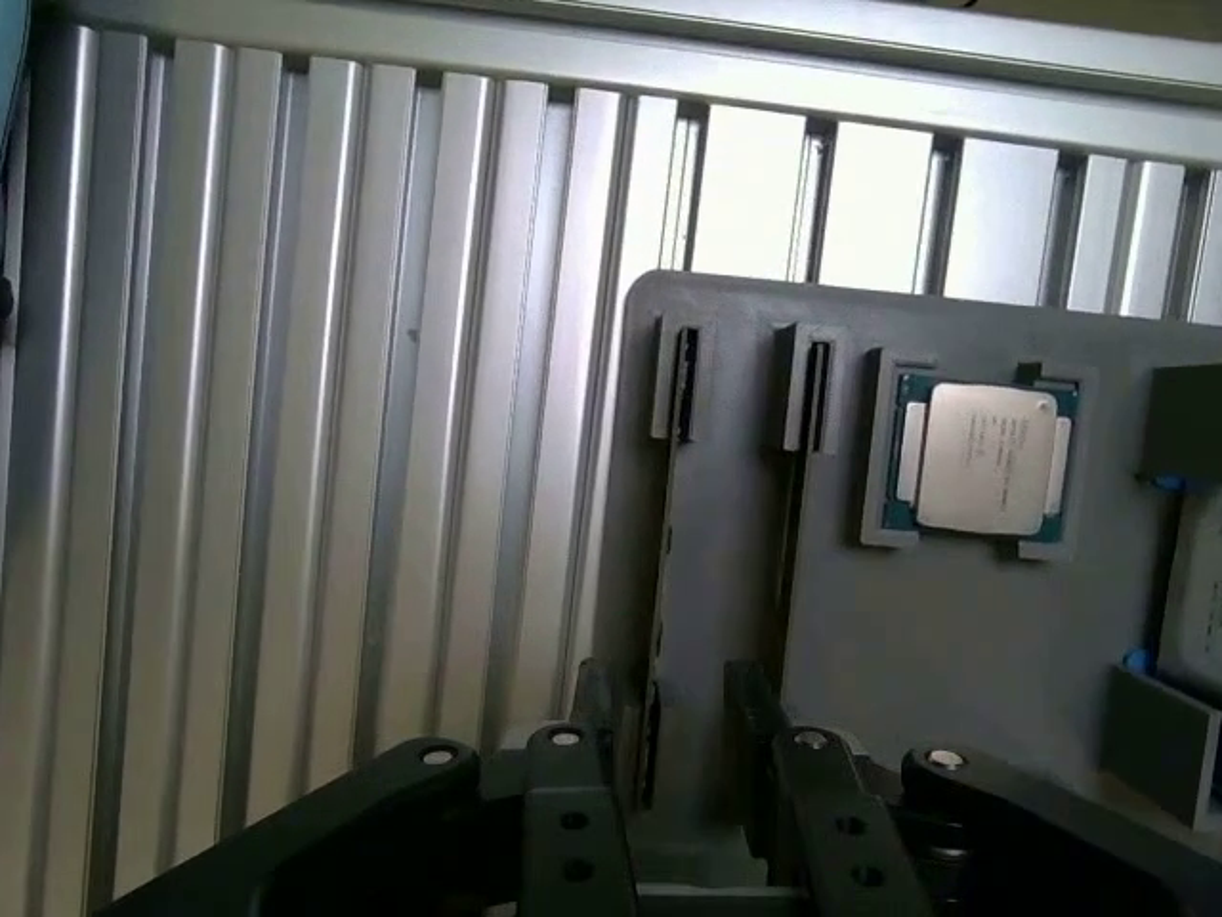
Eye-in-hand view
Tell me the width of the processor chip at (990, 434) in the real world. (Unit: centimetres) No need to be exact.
4
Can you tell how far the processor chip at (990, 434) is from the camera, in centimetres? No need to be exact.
21
